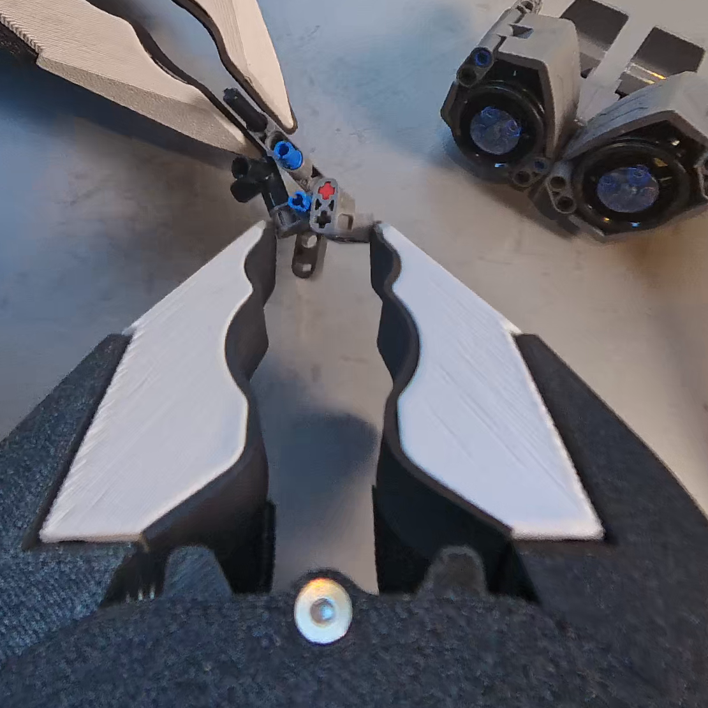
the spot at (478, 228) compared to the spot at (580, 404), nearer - the spot at (580, 404)
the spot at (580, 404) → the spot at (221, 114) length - 0.119 m
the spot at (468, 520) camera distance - 0.070 m
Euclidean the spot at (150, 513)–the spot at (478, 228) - 0.147 m
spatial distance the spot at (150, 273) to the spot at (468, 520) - 0.139 m
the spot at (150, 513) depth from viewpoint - 0.067 m
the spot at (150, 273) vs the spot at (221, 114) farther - the spot at (150, 273)
